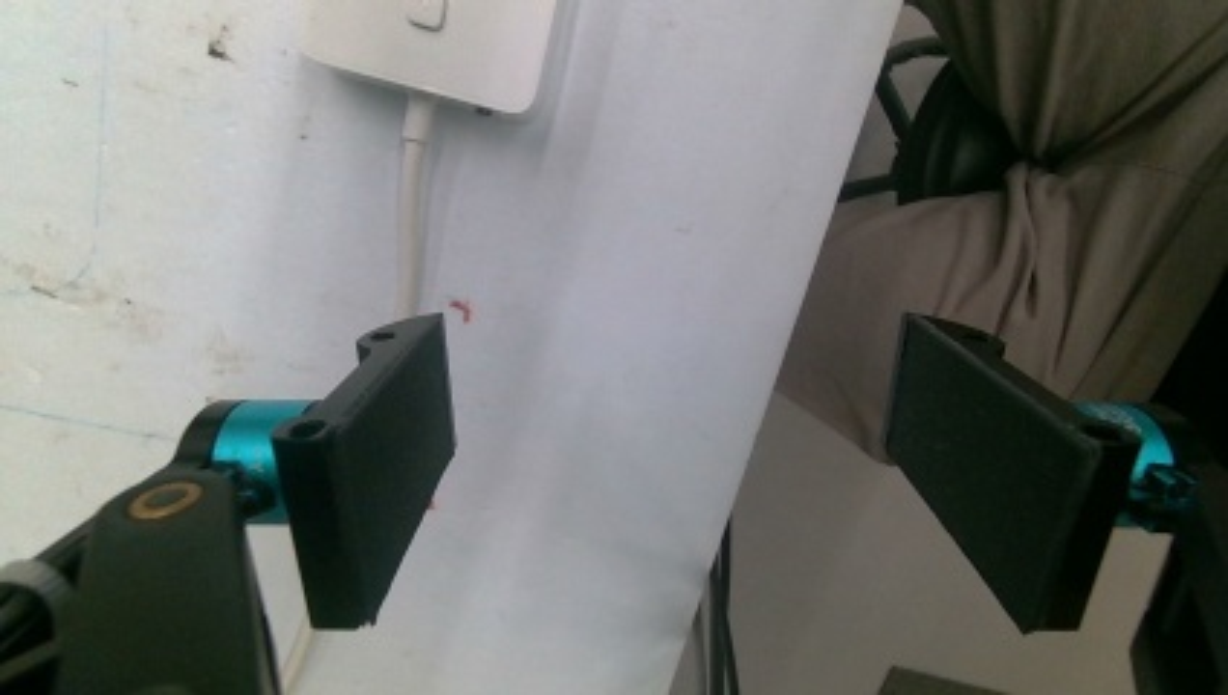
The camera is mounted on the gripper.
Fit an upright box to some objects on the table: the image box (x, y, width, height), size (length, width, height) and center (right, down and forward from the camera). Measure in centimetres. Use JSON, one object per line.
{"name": "white cable", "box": [397, 93, 40, 226], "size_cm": [8.8, 1.2, 1.6], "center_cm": [-8.1, -5.5, 25.7]}

